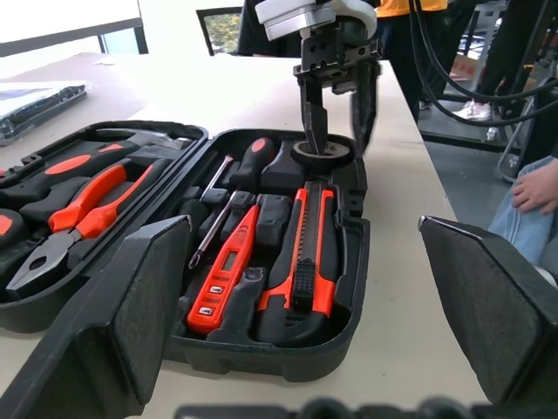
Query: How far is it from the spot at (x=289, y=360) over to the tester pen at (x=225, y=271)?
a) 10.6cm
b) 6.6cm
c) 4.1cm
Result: b
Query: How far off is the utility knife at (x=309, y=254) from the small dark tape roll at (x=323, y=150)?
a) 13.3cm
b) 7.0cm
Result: a
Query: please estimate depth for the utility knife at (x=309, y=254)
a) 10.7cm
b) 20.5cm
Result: b
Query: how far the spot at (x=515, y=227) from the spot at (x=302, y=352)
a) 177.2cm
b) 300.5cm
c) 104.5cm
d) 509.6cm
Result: c
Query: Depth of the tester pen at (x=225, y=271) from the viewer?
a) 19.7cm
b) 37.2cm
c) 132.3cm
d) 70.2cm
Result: a
